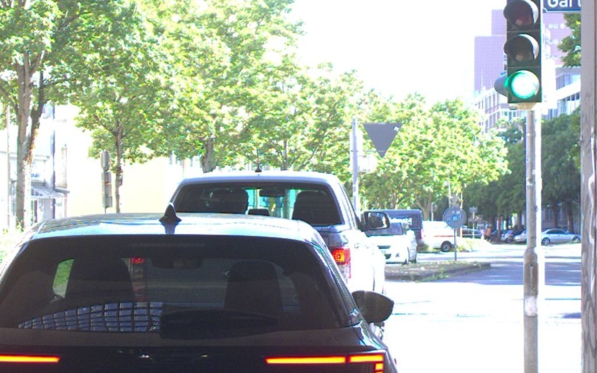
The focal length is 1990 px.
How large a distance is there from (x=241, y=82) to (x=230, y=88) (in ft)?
33.1

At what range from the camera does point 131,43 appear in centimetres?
5595

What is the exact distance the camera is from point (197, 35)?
62777 mm

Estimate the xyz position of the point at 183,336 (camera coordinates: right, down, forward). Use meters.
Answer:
(-0.38, 0.50, 6.61)

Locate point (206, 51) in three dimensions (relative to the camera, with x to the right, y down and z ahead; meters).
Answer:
(-3.03, -4.39, 65.40)

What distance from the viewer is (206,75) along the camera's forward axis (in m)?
61.0

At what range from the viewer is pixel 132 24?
51.8 m

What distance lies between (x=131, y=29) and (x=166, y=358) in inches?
1795

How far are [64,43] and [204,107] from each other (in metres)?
17.2

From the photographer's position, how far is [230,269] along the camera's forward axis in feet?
22.7

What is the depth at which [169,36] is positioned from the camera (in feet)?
172

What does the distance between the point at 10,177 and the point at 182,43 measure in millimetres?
20761

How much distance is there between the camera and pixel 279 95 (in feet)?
245

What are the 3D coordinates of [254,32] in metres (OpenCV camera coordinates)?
(-1.65, -5.67, 74.13)

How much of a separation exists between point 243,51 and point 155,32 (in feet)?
36.2

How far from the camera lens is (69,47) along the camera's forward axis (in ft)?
161

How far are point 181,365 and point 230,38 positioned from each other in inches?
2218

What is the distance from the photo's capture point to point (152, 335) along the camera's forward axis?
21.5ft
